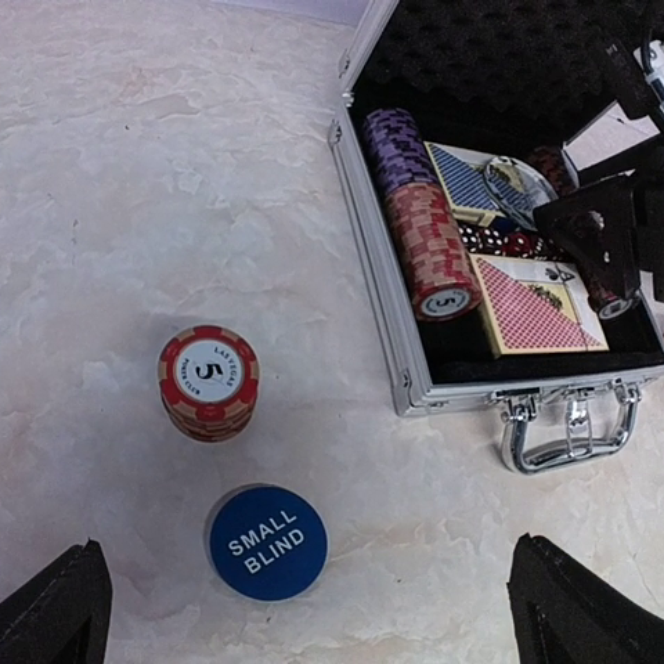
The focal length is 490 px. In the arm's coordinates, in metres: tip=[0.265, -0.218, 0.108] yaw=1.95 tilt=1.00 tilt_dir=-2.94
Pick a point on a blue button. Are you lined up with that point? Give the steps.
Blue button: at (267, 538)
Going straight down, the gripper lands at: (241, 581)
Offset right in the picture ≈ 0.011 m
Offset up in the picture ≈ 0.018 m
Picture right, in the arm's axes = (cos(yaw), sin(yaw)) = (cos(1.95), sin(1.95)) = (-0.370, 0.929)
Picture up, in the arm's axes = (-sin(yaw), cos(yaw)) = (-0.929, -0.370)
Move = offset right × picture right + offset up × picture up = 0.011 × (-0.370, 0.929) + 0.018 × (-0.929, -0.370) = (-0.021, 0.004) m
New position = tip + move = (0.265, -0.218) + (-0.021, 0.004) = (0.244, -0.214) m
Distance to move = √((-0.021)² + 0.004²) = 0.021 m
Lined up (within 0.02 m)? 0.021 ≥ 0.02, so no
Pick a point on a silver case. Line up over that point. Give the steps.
Silver case: at (415, 394)
Going straight down, the gripper lands at: (241, 581)
Offset right in the picture ≈ 0.074 m
Offset up in the picture ≈ 0.080 m
Picture right, in the arm's axes = (cos(yaw), sin(yaw)) = (cos(1.95), sin(1.95)) = (-0.370, 0.929)
Picture up, in the arm's axes = (-sin(yaw), cos(yaw)) = (-0.929, -0.370)
Move = offset right × picture right + offset up × picture up = 0.074 × (-0.370, 0.929) + 0.080 × (-0.929, -0.370) = (-0.102, 0.039) m
New position = tip + move = (0.265, -0.218) + (-0.102, 0.039) = (0.163, -0.179) m
Distance to move = √((-0.102)² + 0.039²) = 0.109 m
Lined up to begin with (within 0.02 m)? 0.109 ≥ 0.02, so no
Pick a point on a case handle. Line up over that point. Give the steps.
Case handle: at (578, 448)
Going straight down, the gripper lands at: (241, 581)
Offset right in the picture ≈ 0.180 m
Offset up in the picture ≈ 0.057 m
Picture right, in the arm's axes = (cos(yaw), sin(yaw)) = (cos(1.95), sin(1.95)) = (-0.370, 0.929)
Picture up, in the arm's axes = (-sin(yaw), cos(yaw)) = (-0.929, -0.370)
Move = offset right × picture right + offset up × picture up = 0.180 × (-0.370, 0.929) + 0.057 × (-0.929, -0.370) = (-0.120, 0.146) m
New position = tip + move = (0.265, -0.218) + (-0.120, 0.146) = (0.145, -0.072) m
Distance to move = √((-0.120)² + 0.146²) = 0.189 m
Lined up to begin with (within 0.02 m)? 0.189 ≥ 0.02, so no
